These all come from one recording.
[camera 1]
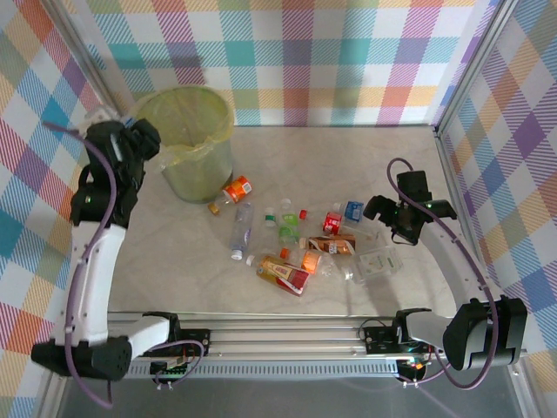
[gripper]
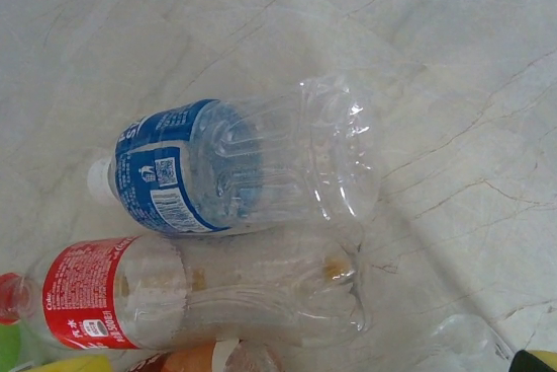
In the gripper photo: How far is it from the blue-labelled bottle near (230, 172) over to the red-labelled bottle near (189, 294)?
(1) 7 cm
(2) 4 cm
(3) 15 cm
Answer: (1) 7 cm
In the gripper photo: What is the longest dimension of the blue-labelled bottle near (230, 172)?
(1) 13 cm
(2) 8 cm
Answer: (1) 13 cm
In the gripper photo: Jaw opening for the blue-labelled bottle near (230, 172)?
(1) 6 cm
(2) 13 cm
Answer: (1) 6 cm
